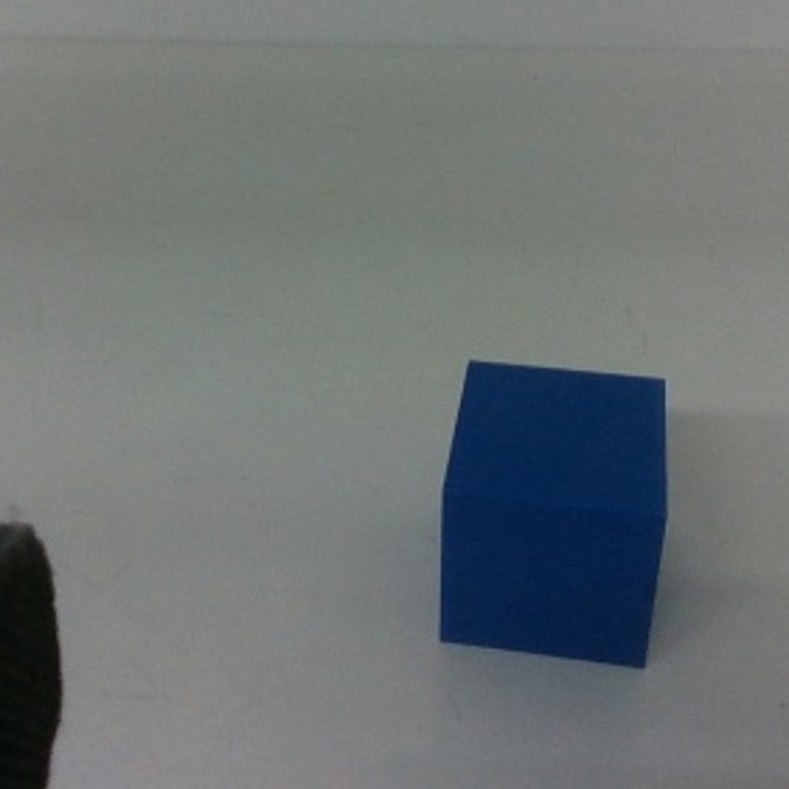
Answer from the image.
Q: In the real world, how wide is the blue cube?
(A) 2.5 cm
(B) 4.9 cm
A: B
Q: Let me know the depth of the blue cube.
(A) 39.2 cm
(B) 27.7 cm
A: B
